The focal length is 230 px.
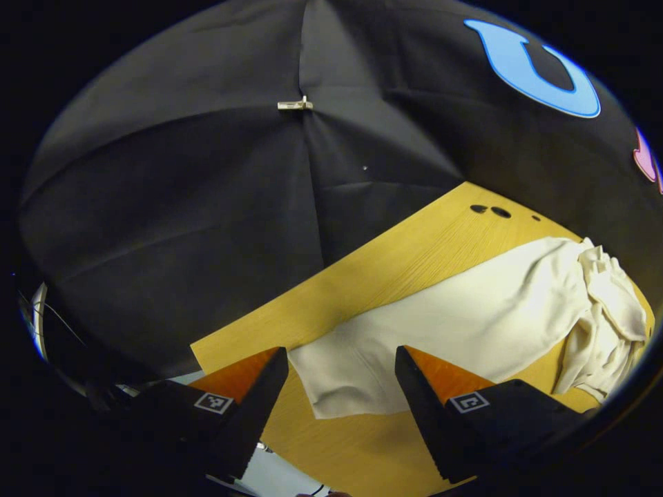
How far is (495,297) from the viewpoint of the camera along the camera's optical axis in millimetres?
212

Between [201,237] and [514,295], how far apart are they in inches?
25.91

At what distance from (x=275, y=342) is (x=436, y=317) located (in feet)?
0.553

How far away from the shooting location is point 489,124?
352mm

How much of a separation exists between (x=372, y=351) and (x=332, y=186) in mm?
546

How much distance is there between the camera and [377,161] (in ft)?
1.898

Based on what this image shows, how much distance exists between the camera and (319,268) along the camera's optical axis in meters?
0.789

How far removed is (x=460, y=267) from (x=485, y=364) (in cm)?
16.8

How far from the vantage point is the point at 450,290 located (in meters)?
0.231

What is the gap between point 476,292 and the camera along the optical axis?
0.733ft

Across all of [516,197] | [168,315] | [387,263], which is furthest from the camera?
[168,315]

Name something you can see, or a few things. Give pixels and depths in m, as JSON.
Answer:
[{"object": "cream garment", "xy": [508, 310], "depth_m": 0.189}, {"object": "yellow wooden table", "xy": [397, 262], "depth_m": 0.292}, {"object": "metal clip", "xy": [295, 105], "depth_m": 0.453}]

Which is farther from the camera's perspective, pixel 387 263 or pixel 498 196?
pixel 498 196

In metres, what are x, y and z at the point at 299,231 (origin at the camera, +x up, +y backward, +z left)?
(0.059, -0.670, 0.099)

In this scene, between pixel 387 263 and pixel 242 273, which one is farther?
pixel 242 273

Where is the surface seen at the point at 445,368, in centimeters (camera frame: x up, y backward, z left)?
(-7.9, -9.8, -6.5)

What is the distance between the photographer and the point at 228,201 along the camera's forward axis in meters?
0.505

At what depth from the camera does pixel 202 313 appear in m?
0.596
